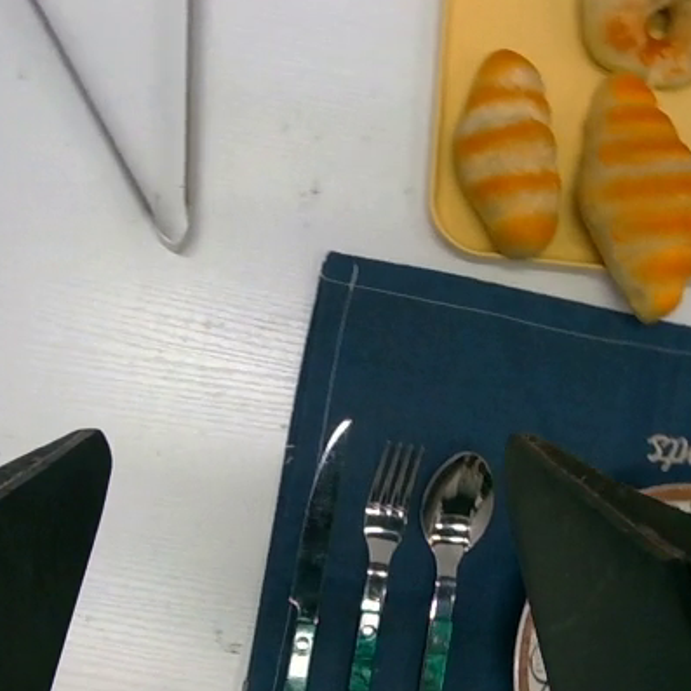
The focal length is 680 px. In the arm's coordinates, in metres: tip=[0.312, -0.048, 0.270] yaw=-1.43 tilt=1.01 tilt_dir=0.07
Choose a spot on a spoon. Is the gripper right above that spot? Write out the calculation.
Spoon: at (460, 491)
Going straight down, the gripper lands at: (271, 451)
Gap right in the image ≈ 0.107 m
Gap up in the image ≈ -0.023 m
Image right, in the arm's axes = (cos(yaw), sin(yaw)) = (cos(-1.43), sin(-1.43)) = (0.140, -0.990)
Image up, in the arm's axes = (-sin(yaw), cos(yaw)) = (0.990, 0.140)
Move = gap right · image right + gap up · image up = 0.107 · (0.140, -0.990) + (-0.023) · (0.990, 0.140) = (-0.008, -0.109) m
Target = tip + move = (0.312, -0.048) + (-0.008, -0.109) = (0.304, -0.157) m
Distance to move = √((-0.008)² + (-0.109)²) = 0.109 m
Lined up (within 0.02 m)? 0.109 ≥ 0.02, so no
